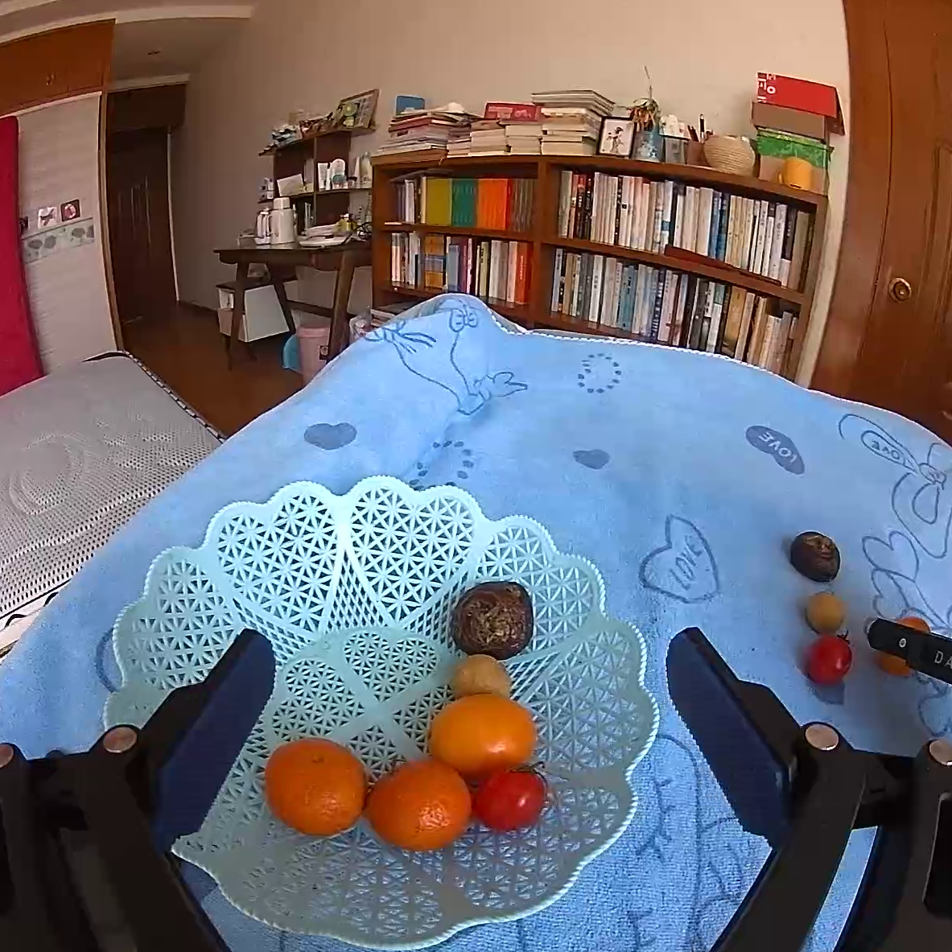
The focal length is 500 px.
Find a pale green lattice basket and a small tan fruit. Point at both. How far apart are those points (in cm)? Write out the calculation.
Pale green lattice basket: at (327, 550), depth ≈ 25.5 cm
Small tan fruit: at (482, 676), depth ≈ 20.8 cm
Gap across the image ≈ 9.5 cm
Depth gap = 25.5 - 20.8 = 4.7 cm
Distance = sqrt(gap across the image^2 + depth gap^2) = sqrt(9.5^2 + 4.7^2) = 10.6 cm
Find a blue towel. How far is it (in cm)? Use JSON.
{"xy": [632, 419], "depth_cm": 45.5}
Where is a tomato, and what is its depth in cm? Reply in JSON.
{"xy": [510, 798], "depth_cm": 15.0}
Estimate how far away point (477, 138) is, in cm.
132.9
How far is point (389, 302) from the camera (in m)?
1.994
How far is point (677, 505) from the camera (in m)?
0.349
